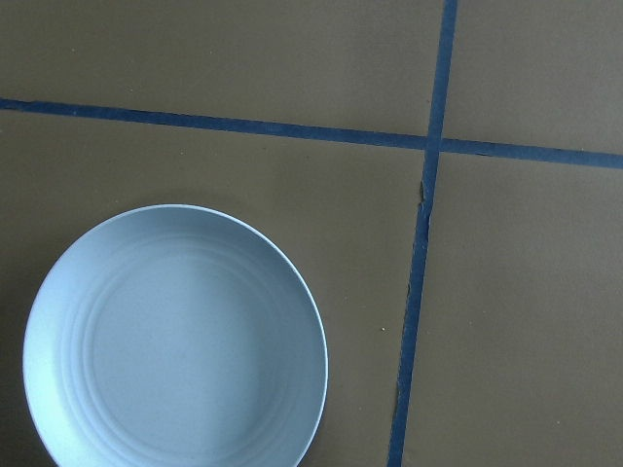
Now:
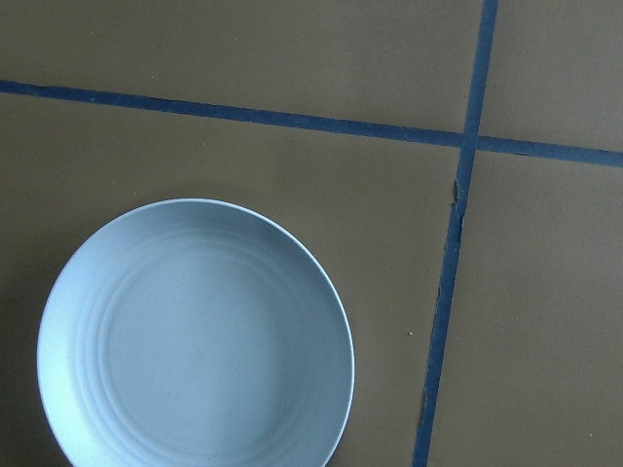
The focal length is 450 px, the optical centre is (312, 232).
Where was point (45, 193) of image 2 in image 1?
[30, 203]
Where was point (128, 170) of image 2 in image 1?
[109, 180]
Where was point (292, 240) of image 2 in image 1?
[266, 242]
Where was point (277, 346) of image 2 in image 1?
[256, 345]
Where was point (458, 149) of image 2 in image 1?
[423, 151]
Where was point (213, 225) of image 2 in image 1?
[191, 229]
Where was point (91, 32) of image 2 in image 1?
[72, 49]
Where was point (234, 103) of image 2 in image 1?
[209, 113]
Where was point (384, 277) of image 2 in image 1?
[356, 276]
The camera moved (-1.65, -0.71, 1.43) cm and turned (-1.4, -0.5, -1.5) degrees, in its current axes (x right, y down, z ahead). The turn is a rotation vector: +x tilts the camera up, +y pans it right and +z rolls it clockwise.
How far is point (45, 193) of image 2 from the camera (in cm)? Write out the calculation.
In image 1: (30, 203)
Lens distortion: small
Without the rotation = (30, 203) rotated by (1.4, 0.5, 1.5) degrees = (36, 185)
Shift in x = 36 - 45 = -9 px, too small to triangulate
Estimated depth: about 35.7 cm
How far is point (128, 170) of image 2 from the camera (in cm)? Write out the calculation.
In image 1: (109, 180)
Lens distortion: small
Without the rotation = (109, 180) rotated by (1.4, 0.5, 1.5) degrees = (115, 164)
Shift in x = 115 - 128 = -13 px
Pixels from centre = 115 - 312 = -197 px
Depth = (focal length * move right - pixels from centre * move ahead) / shift = (450 * (-1.65) - (-197) * 1.43) / (-13) = (-742.5 - (-281.71)) / (-13) = -460.79 / (-13) = 35.4 cm
